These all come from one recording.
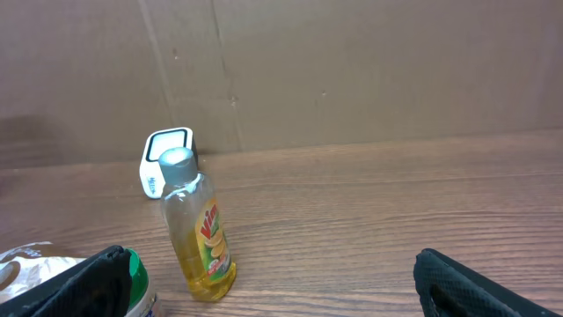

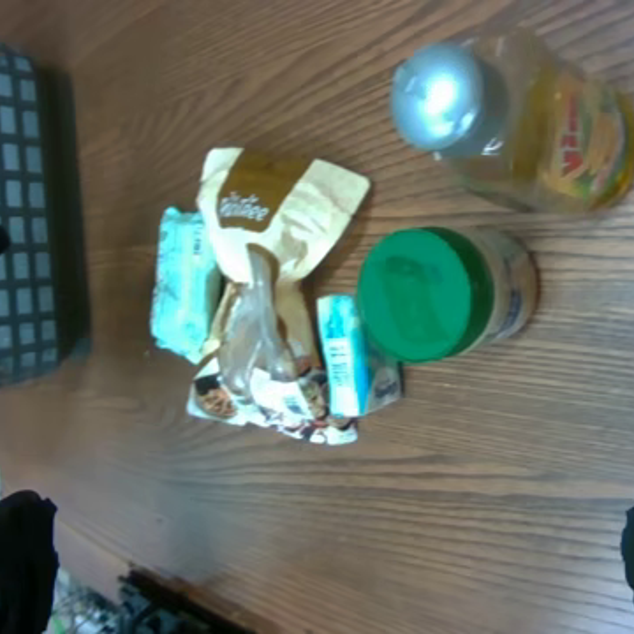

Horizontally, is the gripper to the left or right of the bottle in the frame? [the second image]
left

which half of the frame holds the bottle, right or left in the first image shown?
left

